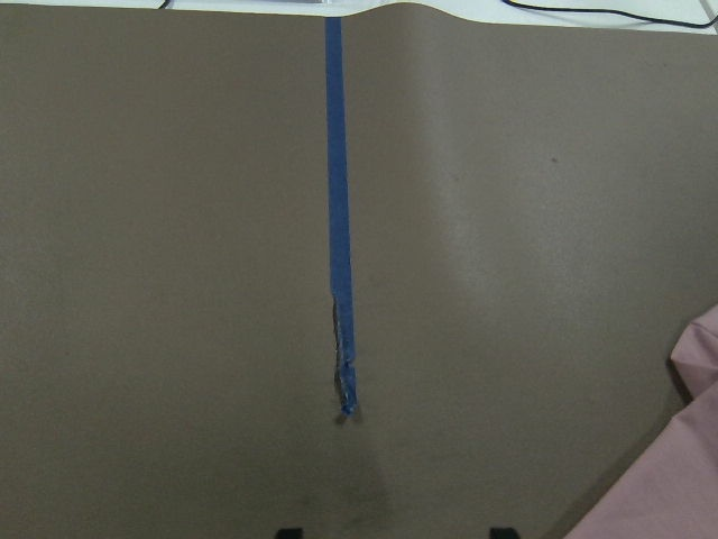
What depth does the camera see the spot at column 88, row 110 at (centimetres)? Answer in a sentence.
I'd say 28.3 cm.
What's the distance to the spot at column 150, row 268 from the camera position (centimetres)? Tell me briefly.
Estimated at 23.9 cm.
Can you tell if the spot at column 26, row 499 is closer to the camera than the spot at column 173, row 300? Yes or no?
Yes.
I'm trying to figure out how much farther back the spot at column 438, row 149 is than the spot at column 101, row 521. Any idea (centimetres)? Answer in a sentence.
It's 9.9 cm deeper.
Depth of the spot at column 461, row 450 from the viewer (centimetres)? Answer in a sentence.
Its depth is about 21.0 cm.
How much is the distance from the spot at column 101, row 521 to the spot at column 88, row 110 (centimetres)? Tell me briefly.
About 20.9 cm.
Compute the norm of the vector from the spot at column 438, row 149 to the spot at column 461, row 450. Use centimetres. Tell me briefly.
About 15.9 cm.
Not the pixel distance, the real one: how far is the spot at column 26, row 499 from the spot at column 150, row 268 (centimetres)? Tell me briefly.
10.1 cm
